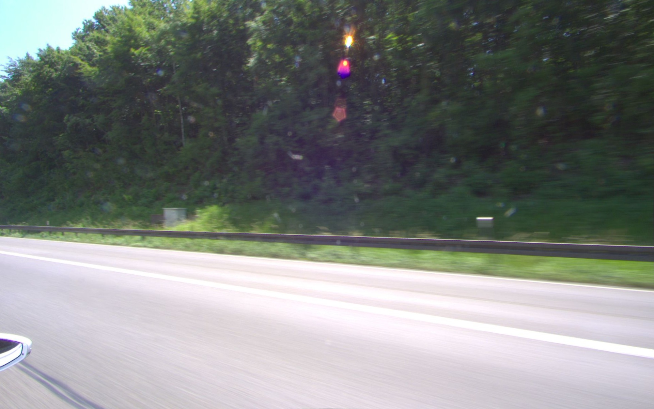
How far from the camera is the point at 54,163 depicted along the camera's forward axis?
44.5 meters

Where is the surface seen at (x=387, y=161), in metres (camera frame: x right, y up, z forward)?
(3.31, 2.63, 18.48)

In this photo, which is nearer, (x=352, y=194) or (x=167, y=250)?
(x=167, y=250)

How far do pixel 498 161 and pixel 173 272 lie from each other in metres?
14.2

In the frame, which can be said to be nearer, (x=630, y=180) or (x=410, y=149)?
(x=630, y=180)

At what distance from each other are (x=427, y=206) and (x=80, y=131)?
49.2m

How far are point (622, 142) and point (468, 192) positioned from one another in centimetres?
616

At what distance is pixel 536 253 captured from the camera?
779cm

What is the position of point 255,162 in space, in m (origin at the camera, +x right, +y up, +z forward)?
(-4.90, 3.14, 22.75)

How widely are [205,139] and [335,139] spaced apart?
1354 cm

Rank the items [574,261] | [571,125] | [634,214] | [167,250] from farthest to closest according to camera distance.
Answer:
[571,125], [167,250], [634,214], [574,261]

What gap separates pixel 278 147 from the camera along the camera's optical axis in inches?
845

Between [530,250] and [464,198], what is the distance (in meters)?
5.29

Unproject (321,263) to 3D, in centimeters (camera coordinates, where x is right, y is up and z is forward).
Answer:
(-18, -151, 988)

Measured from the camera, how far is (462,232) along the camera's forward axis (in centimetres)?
1124

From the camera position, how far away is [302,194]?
17.4 m

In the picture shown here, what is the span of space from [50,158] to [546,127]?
55671 mm

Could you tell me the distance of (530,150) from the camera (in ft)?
51.0

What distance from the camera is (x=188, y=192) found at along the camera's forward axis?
26156 mm

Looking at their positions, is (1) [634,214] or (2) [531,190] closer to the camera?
(1) [634,214]

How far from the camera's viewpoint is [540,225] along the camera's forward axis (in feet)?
34.2

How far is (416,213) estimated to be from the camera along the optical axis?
43.7 ft

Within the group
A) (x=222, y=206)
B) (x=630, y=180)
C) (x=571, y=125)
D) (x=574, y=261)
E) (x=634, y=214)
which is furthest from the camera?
(x=222, y=206)
